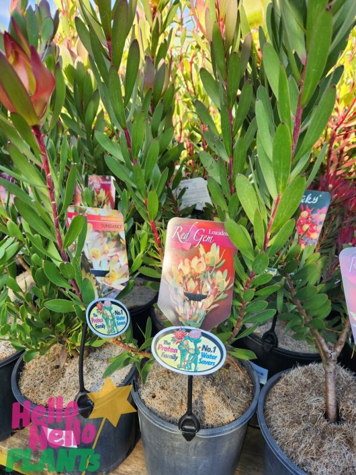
Q1. Estimate the actual length of the plant label tag at pixel column 197, row 274. Use a full sentence.
A1. At full length, the plant label tag at pixel column 197, row 274 measures close to 124 millimetres.

Q2. What width must the gripper clear to close on the plant label tag at pixel column 197, row 274? Use a full sentence.
A2. The real-world width of the plant label tag at pixel column 197, row 274 is close to 83 millimetres.

Q3. The pot rim at pixel column 205, row 430: how long? Use a full sentence.
A3. Judging from the image, the pot rim at pixel column 205, row 430 is about 154 millimetres long.

Q4. How long is the round badge sign at pixel column 189, row 351 in actual size? Use a full sentence.
A4. The maximum extent of the round badge sign at pixel column 189, row 351 is roughly 86 millimetres.

Q5. the depth at the round badge sign at pixel column 189, row 351? Use a full sentence.
A5. The distance from the camera to the round badge sign at pixel column 189, row 351 comes out to 486 millimetres.

